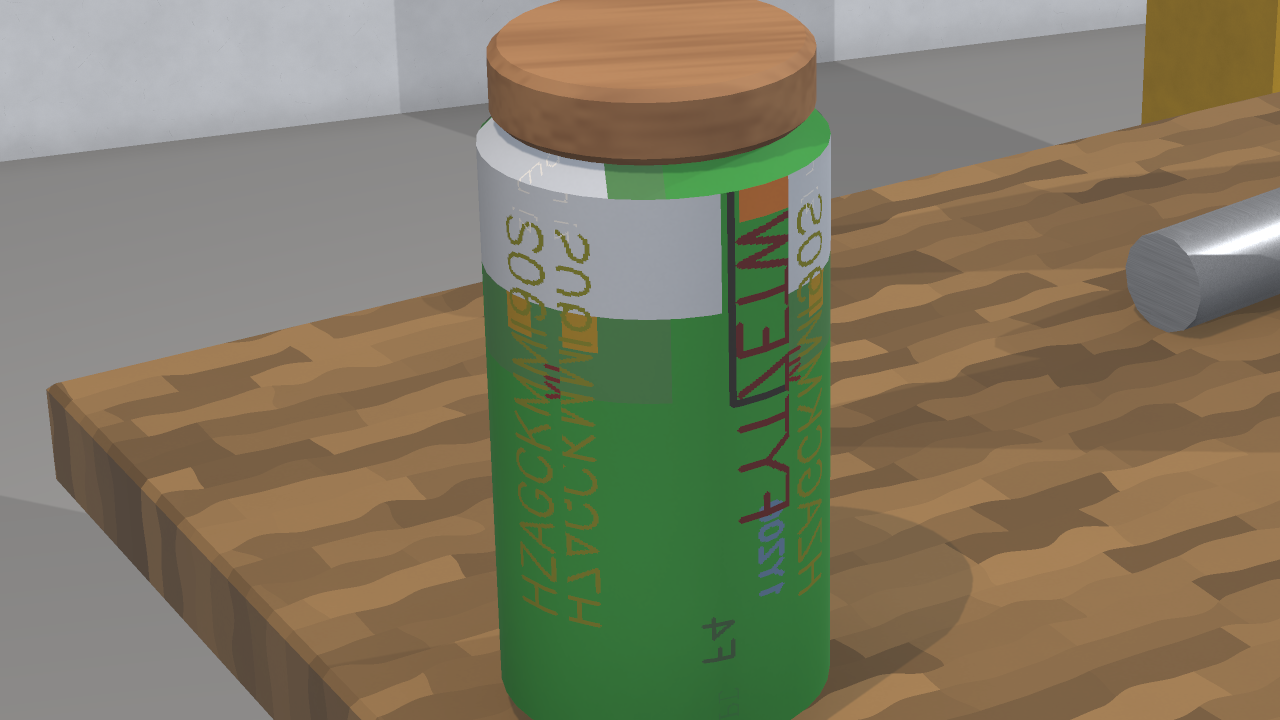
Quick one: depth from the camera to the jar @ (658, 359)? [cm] 59.6 cm
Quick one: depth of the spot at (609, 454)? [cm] 60.6 cm
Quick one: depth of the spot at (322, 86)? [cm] 319.3 cm
